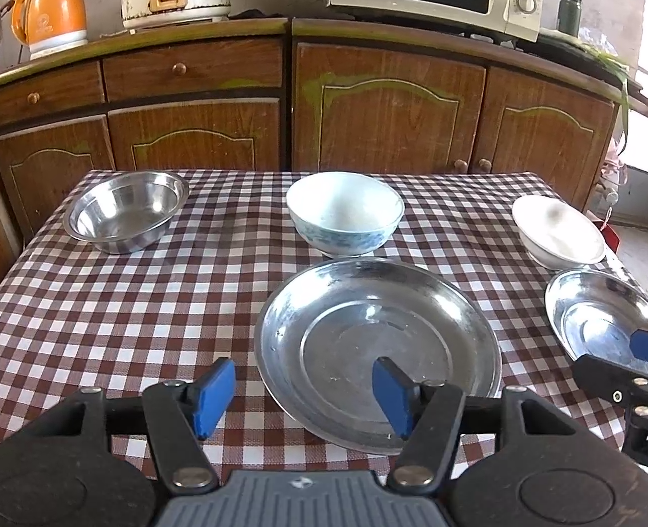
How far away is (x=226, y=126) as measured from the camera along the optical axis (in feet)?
2.284

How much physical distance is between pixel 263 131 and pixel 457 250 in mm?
454

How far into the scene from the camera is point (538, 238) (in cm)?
48.9

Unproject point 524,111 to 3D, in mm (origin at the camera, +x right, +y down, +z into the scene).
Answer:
(429, -325, 669)

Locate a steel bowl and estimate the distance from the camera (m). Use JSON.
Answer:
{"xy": [124, 210], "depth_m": 0.459}

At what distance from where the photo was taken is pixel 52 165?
0.690 metres

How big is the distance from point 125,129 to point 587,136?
103.9 cm

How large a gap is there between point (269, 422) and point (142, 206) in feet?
1.145

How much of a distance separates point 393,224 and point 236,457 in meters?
0.267

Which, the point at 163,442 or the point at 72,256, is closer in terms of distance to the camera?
the point at 163,442

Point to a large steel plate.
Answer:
[376, 354]

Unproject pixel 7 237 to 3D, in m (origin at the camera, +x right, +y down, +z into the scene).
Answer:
(-0.884, -0.084, 0.774)

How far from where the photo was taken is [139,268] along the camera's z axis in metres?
0.398

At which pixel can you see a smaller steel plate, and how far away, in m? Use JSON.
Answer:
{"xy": [603, 318], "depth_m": 0.373}

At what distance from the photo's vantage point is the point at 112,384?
279 mm

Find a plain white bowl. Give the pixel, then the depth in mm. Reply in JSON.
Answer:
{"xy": [557, 237], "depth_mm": 490}

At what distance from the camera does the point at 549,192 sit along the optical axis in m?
0.624

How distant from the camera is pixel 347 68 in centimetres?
62.9

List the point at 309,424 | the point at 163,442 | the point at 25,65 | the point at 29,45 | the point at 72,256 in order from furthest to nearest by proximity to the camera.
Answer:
the point at 29,45 → the point at 25,65 → the point at 72,256 → the point at 309,424 → the point at 163,442

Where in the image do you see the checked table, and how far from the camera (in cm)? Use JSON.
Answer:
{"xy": [104, 318], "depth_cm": 33.4}

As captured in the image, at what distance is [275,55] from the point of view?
618mm
